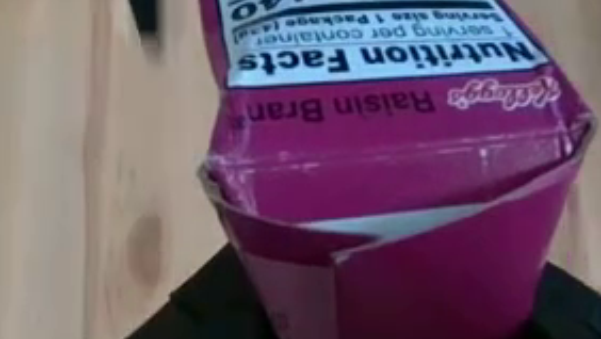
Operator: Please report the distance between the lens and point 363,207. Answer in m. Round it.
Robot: 0.06m.
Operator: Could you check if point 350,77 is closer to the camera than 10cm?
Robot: Yes.
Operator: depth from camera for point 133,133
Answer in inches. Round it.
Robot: 13in.
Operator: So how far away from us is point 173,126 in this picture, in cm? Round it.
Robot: 34cm.
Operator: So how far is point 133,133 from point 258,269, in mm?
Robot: 286mm.
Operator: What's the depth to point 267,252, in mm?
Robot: 64mm.
